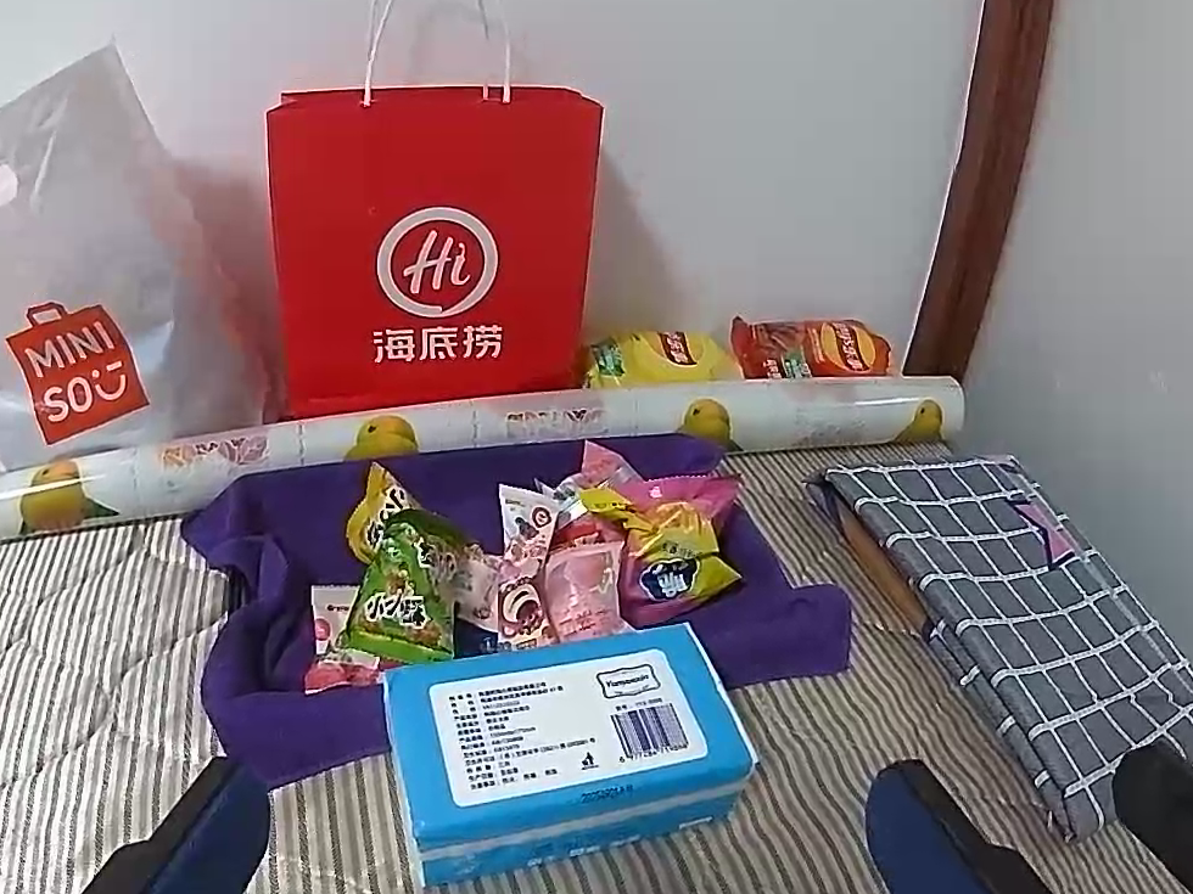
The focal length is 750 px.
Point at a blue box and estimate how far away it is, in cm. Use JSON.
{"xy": [530, 755], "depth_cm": 31.3}
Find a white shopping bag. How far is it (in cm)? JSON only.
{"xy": [69, 290], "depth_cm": 38.3}
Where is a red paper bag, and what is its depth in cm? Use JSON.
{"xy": [429, 218], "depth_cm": 46.7}
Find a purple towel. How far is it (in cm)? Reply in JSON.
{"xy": [273, 530], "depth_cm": 48.3}
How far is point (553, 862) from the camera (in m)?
0.335
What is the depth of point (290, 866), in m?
0.317
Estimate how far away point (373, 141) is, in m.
0.420
